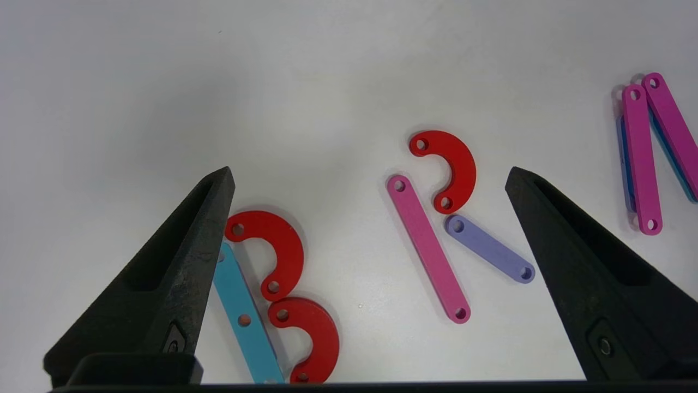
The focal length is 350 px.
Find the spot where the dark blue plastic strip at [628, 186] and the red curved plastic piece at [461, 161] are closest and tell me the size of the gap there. 5.5 inches
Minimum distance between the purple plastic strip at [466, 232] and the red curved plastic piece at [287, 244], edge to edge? 4.5 inches
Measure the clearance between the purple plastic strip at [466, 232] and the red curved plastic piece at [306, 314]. 4.5 inches
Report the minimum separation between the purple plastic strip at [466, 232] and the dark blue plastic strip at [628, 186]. 4.2 inches
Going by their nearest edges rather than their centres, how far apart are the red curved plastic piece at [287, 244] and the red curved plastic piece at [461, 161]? 4.3 inches
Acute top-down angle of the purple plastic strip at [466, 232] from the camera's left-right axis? 34°
